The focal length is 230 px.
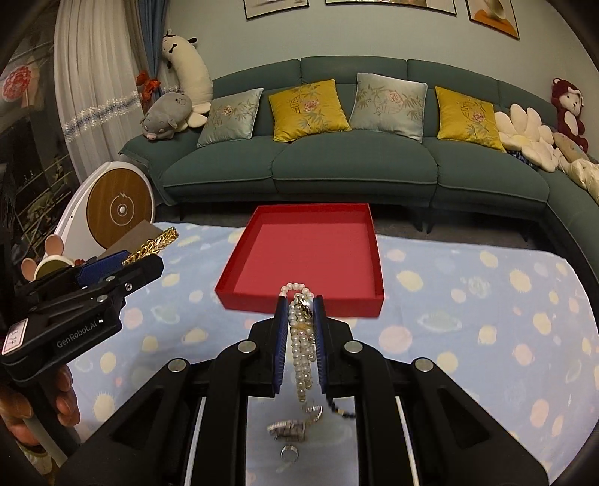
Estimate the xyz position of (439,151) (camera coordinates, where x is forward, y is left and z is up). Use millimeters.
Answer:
(834, -624, 409)

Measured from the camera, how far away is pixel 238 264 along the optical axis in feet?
1.281

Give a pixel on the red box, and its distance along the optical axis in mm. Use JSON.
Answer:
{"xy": [247, 299], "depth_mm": 311}

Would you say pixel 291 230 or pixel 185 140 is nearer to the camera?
pixel 291 230

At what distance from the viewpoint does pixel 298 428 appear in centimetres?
19.6

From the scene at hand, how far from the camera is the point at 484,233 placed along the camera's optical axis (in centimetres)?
92.8

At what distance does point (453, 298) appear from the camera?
0.298 metres

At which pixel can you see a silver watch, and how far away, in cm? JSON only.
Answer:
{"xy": [288, 428], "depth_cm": 19.6}

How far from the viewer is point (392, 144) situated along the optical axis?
90.2 centimetres

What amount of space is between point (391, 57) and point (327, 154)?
3.209ft

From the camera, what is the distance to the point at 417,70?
98.9cm

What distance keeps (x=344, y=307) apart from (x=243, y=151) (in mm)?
998

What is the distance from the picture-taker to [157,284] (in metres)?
0.399

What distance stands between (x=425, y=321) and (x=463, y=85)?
151.2 cm

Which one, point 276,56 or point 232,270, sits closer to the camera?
point 232,270

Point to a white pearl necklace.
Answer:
(301, 348)

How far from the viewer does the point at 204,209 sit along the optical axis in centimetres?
144.9

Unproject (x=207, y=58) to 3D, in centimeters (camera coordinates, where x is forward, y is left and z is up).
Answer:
(130.5, 75.2, 149.3)

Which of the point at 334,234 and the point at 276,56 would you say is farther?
the point at 276,56

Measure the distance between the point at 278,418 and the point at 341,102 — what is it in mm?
1407

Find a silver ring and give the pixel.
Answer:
(290, 453)
